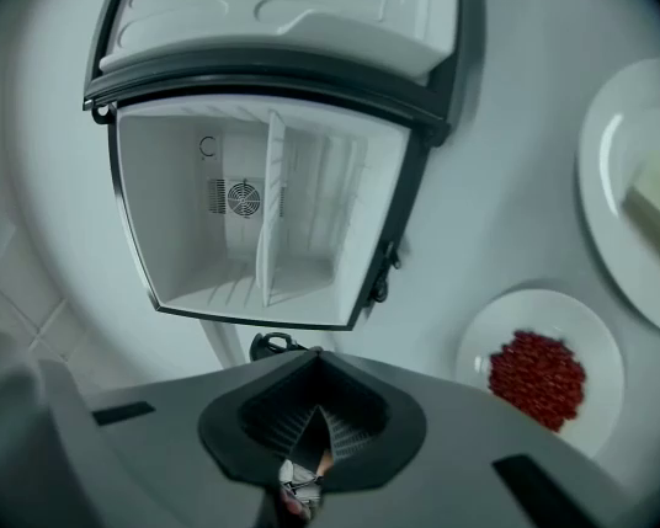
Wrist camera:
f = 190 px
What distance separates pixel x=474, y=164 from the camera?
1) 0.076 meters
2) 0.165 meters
2
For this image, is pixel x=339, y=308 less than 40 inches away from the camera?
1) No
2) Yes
2
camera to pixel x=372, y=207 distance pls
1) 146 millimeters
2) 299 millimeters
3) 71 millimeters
2
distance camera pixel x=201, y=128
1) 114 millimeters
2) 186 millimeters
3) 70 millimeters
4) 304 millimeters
4
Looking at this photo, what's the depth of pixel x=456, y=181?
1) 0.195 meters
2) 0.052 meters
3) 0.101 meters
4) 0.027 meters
1
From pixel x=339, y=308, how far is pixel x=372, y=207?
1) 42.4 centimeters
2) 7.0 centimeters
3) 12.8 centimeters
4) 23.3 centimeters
4
